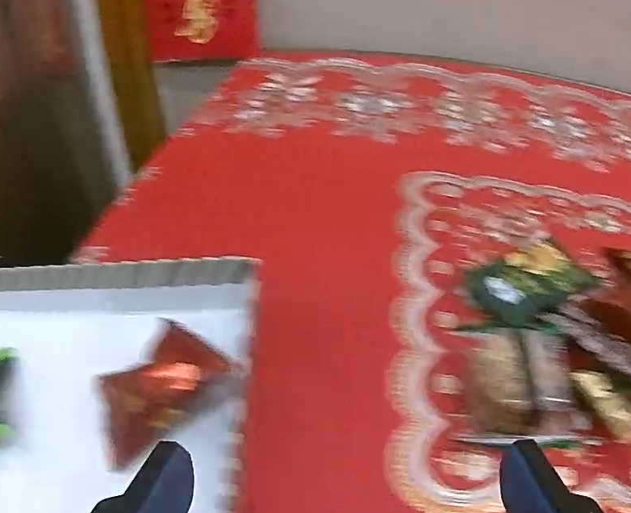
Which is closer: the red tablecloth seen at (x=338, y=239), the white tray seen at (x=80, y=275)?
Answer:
The white tray is in front.
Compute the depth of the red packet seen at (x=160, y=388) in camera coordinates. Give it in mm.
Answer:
Looks like 207 millimetres.
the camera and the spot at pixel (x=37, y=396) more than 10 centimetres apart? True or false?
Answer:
True
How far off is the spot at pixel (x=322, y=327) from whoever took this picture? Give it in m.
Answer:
The spot at pixel (x=322, y=327) sits about 0.28 metres away.
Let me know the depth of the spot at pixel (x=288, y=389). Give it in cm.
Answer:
Depth: 25 centimetres.
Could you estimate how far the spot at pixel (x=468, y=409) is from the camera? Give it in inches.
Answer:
9 inches from the camera.
